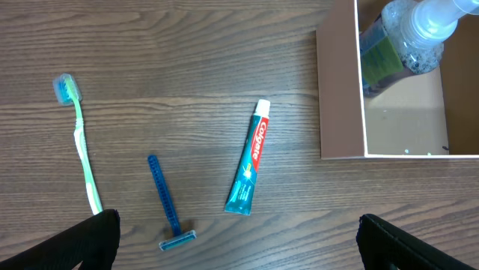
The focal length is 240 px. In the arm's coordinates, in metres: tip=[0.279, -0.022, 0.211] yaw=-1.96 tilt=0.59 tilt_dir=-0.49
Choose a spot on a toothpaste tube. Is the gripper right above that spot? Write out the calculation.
Toothpaste tube: at (240, 199)
Spot straight below the gripper: (227, 184)
Gap right in the image: about 0.017 m
Gap up in the image: about -0.018 m
Image right, in the arm's axes = (cos(yaw), sin(yaw)) = (cos(-1.96), sin(-1.96)) = (-0.379, -0.925)
Image up, in the arm's axes = (-sin(yaw), cos(yaw)) = (0.925, -0.379)
Move = gap right * image right + gap up * image up = 0.017 * (-0.379, -0.925) + (-0.018) * (0.925, -0.379) = (-0.023, -0.009) m
Goal = tip + move = (0.279, -0.022) + (-0.023, -0.009) = (0.256, -0.031) m
Length of the move = sqrt((-0.023)^2 + (-0.009)^2) = 0.025 m
Lined up (within 0.02 m)? 0.025 >= 0.02, so no
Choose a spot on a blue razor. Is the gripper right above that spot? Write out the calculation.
Blue razor: at (182, 238)
Spot straight below the gripper: (227, 184)
Gap right in the image: about -0.052 m
Gap up in the image: about -0.062 m
Image right, in the arm's axes = (cos(yaw), sin(yaw)) = (cos(-1.96), sin(-1.96)) = (-0.379, -0.925)
Image up, in the arm's axes = (-sin(yaw), cos(yaw)) = (0.925, -0.379)
Move = gap right * image right + gap up * image up = -0.052 * (-0.379, -0.925) + (-0.062) * (0.925, -0.379) = (-0.038, 0.072) m
Goal = tip + move = (0.279, -0.022) + (-0.038, 0.072) = (0.241, 0.050) m
Length of the move = sqrt((-0.038)^2 + 0.072^2) = 0.081 m
Lined up (within 0.02 m)? 0.081 >= 0.02, so no
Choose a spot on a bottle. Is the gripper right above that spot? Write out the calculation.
Bottle: at (401, 46)
Spot straight below the gripper: (227, 184)
Gap right in the image: about 0.170 m
Gap up in the image: about 0.142 m
Image right, in the arm's axes = (cos(yaw), sin(yaw)) = (cos(-1.96), sin(-1.96)) = (-0.379, -0.925)
Image up, in the arm's axes = (-sin(yaw), cos(yaw)) = (0.925, -0.379)
Move = gap right * image right + gap up * image up = 0.170 * (-0.379, -0.925) + 0.142 * (0.925, -0.379) = (0.067, -0.211) m
Goal = tip + move = (0.279, -0.022) + (0.067, -0.211) = (0.346, -0.233) m
Length of the move = sqrt(0.067^2 + (-0.211)^2) = 0.221 m
Lined up (within 0.02 m)? 0.221 >= 0.02, so no
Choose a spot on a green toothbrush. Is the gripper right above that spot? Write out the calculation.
Green toothbrush: at (67, 91)
Spot straight below the gripper: (227, 184)
Gap right in the image: about -0.201 m
Gap up in the image: about 0.114 m
Image right, in the arm's axes = (cos(yaw), sin(yaw)) = (cos(-1.96), sin(-1.96)) = (-0.379, -0.925)
Image up, in the arm's axes = (-sin(yaw), cos(yaw)) = (0.925, -0.379)
Move = gap right * image right + gap up * image up = -0.201 * (-0.379, -0.925) + 0.114 * (0.925, -0.379) = (0.182, 0.143) m
Goal = tip + move = (0.279, -0.022) + (0.182, 0.143) = (0.461, 0.121) m
Length of the move = sqrt(0.182^2 + 0.143^2) = 0.231 m
Lined up (within 0.02 m)? 0.231 >= 0.02, so no
